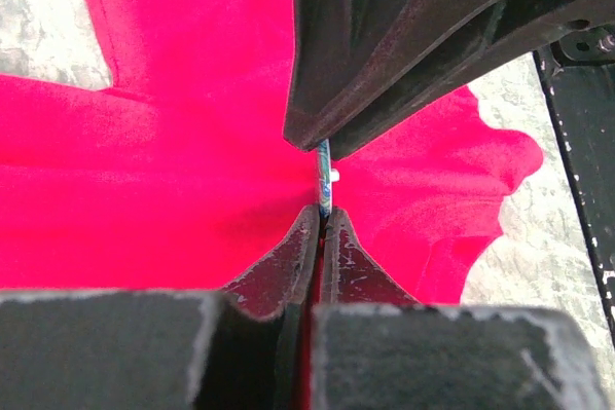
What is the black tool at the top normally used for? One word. Gripping
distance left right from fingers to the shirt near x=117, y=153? 10.2 cm left, more or less.
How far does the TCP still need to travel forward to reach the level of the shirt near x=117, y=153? I'd say 5.4 cm.
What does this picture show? Two sets of dark jaws meet at a thin bluish piece above bright red fabric lying on a mottled pale grey surface.
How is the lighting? The scene is brightly lit, and the red looks very saturated.
